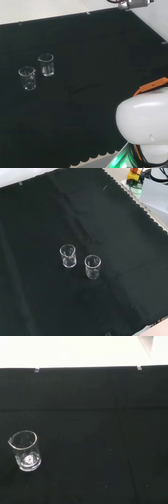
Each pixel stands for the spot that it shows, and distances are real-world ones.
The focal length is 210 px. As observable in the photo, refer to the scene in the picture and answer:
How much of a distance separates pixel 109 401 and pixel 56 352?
1.835ft

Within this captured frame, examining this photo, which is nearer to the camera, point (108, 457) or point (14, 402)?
point (108, 457)

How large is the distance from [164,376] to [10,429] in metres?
0.719

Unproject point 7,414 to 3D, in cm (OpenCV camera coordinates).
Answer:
(-27.8, -2.1, 78.3)

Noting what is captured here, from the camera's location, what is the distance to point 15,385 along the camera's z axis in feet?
3.065

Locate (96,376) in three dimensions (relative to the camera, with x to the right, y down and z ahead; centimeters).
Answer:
(5.8, -20.6, 100.1)

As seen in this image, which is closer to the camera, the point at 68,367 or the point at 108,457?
the point at 108,457

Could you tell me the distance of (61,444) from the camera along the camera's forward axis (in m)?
0.670

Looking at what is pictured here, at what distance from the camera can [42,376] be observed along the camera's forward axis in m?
0.992

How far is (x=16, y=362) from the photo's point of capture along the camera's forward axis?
44.30 inches

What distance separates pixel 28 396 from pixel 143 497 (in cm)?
57.6

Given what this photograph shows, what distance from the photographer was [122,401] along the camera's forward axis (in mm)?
847

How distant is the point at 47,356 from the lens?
1.187m

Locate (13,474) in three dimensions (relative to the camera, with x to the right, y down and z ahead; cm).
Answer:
(-19.1, 14.9, 58.6)

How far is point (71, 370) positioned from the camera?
3.416ft

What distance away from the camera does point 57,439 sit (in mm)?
685

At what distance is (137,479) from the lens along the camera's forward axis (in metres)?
0.577

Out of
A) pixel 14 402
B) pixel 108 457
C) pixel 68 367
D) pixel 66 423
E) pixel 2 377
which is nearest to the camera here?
pixel 108 457

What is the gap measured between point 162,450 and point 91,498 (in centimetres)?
27.1

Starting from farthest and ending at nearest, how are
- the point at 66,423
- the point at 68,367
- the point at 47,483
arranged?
the point at 68,367, the point at 66,423, the point at 47,483

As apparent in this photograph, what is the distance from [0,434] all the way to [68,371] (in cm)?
47.8

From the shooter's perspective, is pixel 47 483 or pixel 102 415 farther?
pixel 102 415

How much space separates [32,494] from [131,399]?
527mm
